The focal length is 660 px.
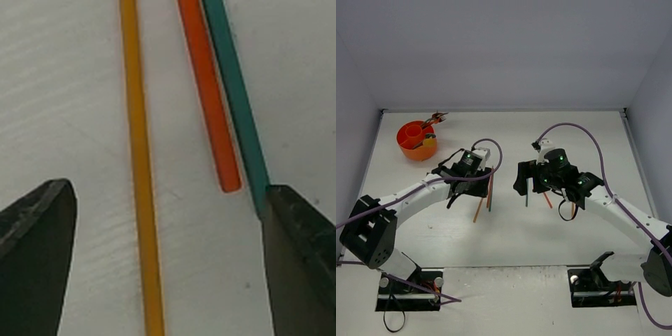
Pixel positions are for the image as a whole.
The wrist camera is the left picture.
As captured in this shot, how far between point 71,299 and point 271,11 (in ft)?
0.391

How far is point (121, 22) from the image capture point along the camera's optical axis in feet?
0.661

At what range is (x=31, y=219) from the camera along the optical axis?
4.67 inches

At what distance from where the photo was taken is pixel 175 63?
209 mm

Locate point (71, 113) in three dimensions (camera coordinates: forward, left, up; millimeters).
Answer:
(210, 31, 18)

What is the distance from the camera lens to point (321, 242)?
104 mm

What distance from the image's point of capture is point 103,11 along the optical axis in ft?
0.658

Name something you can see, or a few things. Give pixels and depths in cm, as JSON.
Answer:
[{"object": "yellow chopstick", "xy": [135, 94], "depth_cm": 20.9}]

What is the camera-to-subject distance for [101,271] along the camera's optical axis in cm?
23.0

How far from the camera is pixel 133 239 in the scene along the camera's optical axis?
0.227 m

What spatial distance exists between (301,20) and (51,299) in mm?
125

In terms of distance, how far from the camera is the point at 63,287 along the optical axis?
0.146 m

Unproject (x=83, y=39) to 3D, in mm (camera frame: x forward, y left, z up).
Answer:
(203, 26, 40)

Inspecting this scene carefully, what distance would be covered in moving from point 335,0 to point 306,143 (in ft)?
0.160
